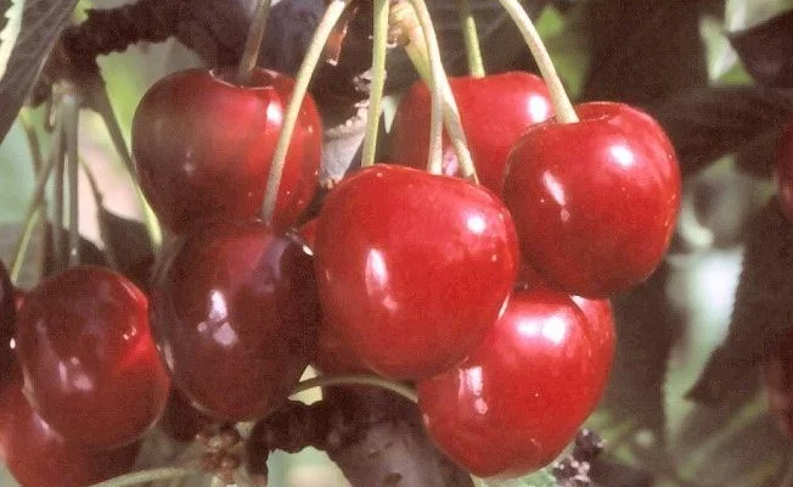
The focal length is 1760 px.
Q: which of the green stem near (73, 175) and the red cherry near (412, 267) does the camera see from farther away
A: the green stem
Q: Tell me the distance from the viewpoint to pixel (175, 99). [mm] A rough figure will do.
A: 215 mm
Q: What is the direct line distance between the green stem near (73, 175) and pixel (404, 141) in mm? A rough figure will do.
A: 50 mm
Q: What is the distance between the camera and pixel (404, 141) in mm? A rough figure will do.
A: 223 mm
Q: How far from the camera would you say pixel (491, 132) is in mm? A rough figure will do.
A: 218 mm
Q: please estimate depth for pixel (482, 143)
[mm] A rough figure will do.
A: 218 mm
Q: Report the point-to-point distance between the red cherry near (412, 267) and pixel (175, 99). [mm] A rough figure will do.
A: 43 mm
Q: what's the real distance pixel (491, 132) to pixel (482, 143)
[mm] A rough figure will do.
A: 2 mm
